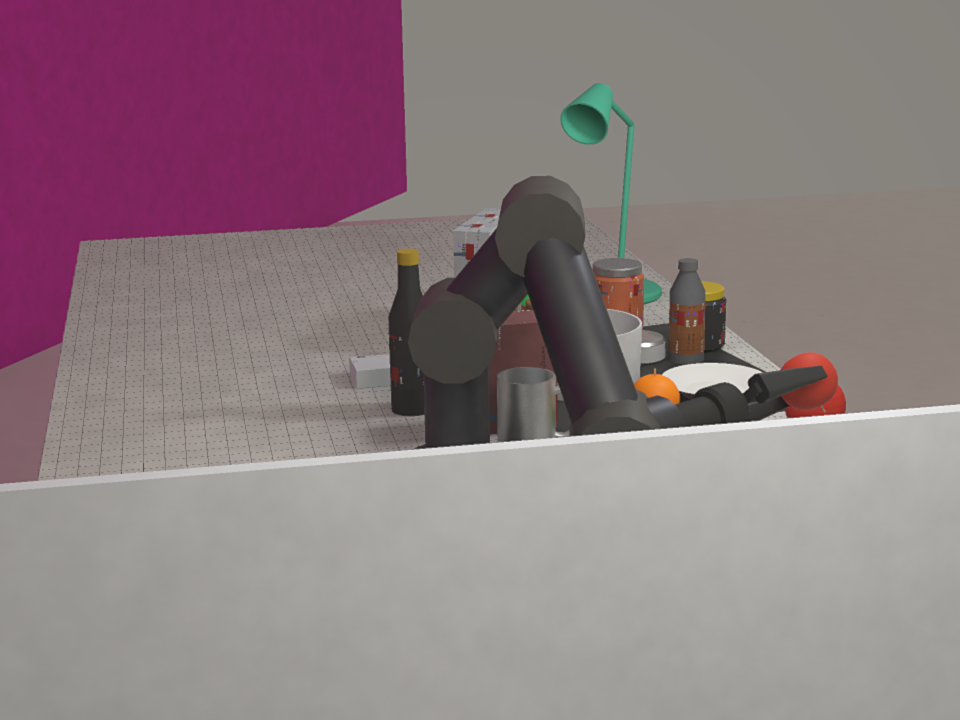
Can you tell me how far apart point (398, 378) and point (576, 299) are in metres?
0.495

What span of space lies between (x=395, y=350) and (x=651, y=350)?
44.0cm

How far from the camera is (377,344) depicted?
2.622 metres

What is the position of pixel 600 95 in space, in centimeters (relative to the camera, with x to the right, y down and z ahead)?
(19.7, -43.3, 265.3)

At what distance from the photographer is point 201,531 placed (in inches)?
59.99

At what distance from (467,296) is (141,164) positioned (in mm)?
3768

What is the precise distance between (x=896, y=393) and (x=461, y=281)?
2.854 m

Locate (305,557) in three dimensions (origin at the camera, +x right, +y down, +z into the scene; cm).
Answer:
(-16.7, 18.9, 155.2)

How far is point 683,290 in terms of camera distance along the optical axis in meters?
2.457

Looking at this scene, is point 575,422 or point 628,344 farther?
point 628,344

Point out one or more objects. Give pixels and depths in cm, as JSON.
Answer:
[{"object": "bottle", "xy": [399, 332], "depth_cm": 224.3}]

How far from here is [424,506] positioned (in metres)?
1.561

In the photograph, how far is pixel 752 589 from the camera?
1.657 m

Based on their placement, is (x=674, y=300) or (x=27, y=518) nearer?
(x=27, y=518)

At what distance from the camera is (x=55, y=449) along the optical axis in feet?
7.114

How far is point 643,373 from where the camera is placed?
96.27 inches

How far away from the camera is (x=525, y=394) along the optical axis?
6.740 ft

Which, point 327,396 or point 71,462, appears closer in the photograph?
point 71,462
